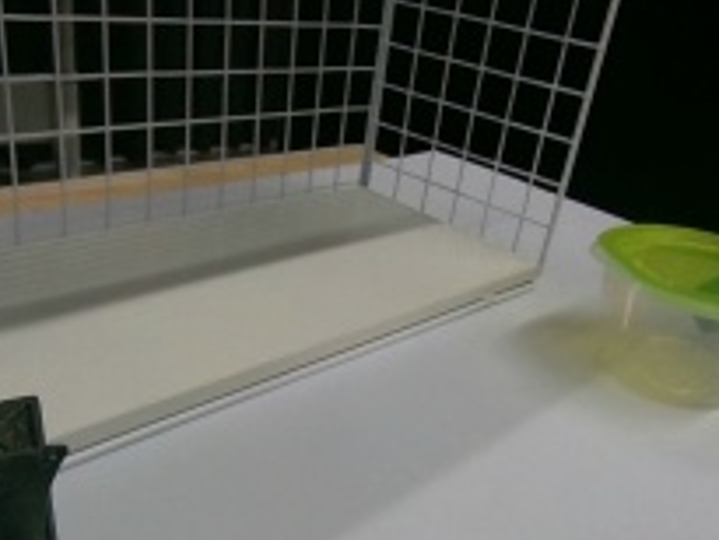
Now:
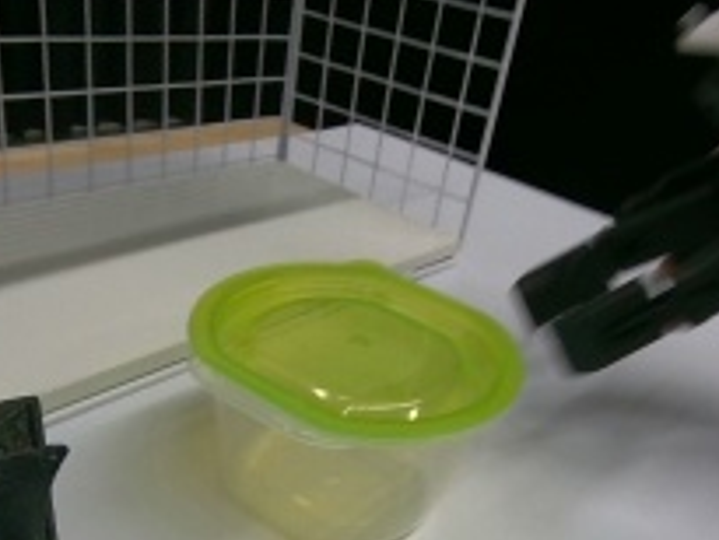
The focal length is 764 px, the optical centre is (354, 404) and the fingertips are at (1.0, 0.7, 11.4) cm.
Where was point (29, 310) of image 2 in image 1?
[132, 327]
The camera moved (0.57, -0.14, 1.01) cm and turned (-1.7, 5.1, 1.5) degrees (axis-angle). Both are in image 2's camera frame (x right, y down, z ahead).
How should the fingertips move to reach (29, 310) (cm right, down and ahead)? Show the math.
Same point in image 1: (132, 327)
Lens distortion: small
Corrected for the turn = (132, 327) rotated by (1.7, -5.1, -1.5) degrees = (53, 308)
Shift in x = 53 - 29 = 24 px
Pixels from centre = 53 - 354 = -301 px
Depth = (focal length * move right - pixels from centre * move ahead) / shift = (764 * 0.57 - (-301) * 1.01) / 24 = (435.48 - (-304.01)) / 24 = 739.49 / 24 = 30.8 cm
Right of the camera = (x - centre x) * depth / focal length = (29 - 354) * 30.8 / 764 = -13.1 cm
Down from the camera = (y - centre y) * depth / focal length = (310 - 404) * 30.8 / 764 = -3.8 cm
Offset = (right, down, depth) - fingertips = (-13.1, -3.8, 30.8) - (1.0, 0.7, 11.4) = (-14.1, -4.5, 19.4) cm
Between the fingers? no
